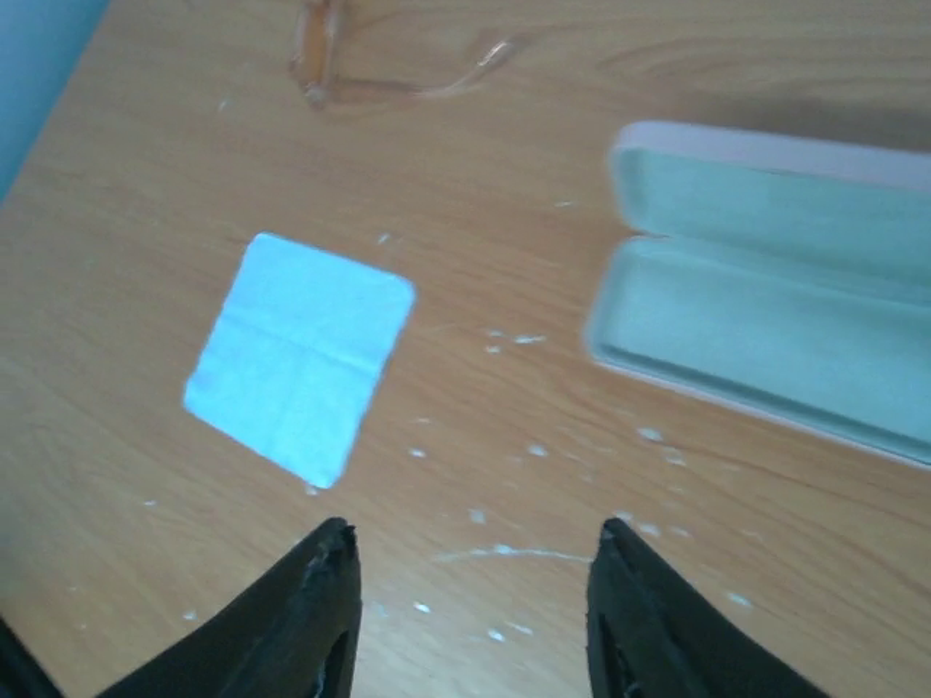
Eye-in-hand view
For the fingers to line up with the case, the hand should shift 0.14 m right.
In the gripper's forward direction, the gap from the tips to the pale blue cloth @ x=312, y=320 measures 0.26 m.
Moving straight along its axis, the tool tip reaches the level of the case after 0.18 m.
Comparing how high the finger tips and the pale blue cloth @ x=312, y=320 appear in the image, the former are lower.
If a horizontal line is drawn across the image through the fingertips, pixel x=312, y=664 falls below it.
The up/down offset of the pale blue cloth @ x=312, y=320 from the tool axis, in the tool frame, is 0.08 m down.
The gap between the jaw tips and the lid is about 0.19 m.
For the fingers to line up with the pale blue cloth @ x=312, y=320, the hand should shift 0.10 m left.
